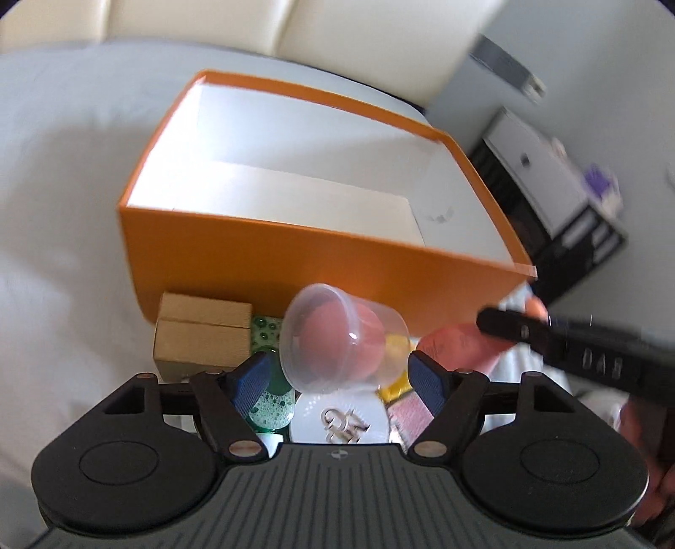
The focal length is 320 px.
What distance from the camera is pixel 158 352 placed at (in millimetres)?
150

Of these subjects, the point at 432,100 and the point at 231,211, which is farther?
the point at 432,100

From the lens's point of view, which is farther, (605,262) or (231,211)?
(605,262)

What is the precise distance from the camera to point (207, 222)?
135 millimetres

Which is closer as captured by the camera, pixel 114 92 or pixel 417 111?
pixel 114 92

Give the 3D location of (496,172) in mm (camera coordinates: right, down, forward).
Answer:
(606, -419, 1057)

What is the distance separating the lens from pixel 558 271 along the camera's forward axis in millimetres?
816

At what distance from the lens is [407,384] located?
0.787 ft

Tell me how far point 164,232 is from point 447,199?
11.82 inches

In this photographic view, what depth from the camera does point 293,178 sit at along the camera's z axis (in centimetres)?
35.7

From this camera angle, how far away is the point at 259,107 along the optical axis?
0.28 metres

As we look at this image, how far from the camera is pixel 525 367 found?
12.72 inches

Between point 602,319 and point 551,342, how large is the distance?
41.98 inches

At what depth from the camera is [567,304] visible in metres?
0.95

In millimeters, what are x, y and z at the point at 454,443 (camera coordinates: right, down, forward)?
(26, 36, 61)

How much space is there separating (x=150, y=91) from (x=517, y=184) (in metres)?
0.93

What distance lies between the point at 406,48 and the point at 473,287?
0.71m

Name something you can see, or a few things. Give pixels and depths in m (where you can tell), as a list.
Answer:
- open orange box (270, 248): 0.156 m
- clear plastic cup (338, 338)
- small cardboard box (203, 334): 0.166 m
- white round lid (338, 422): 0.194 m
- green bubbly bottle (274, 401): 0.174 m
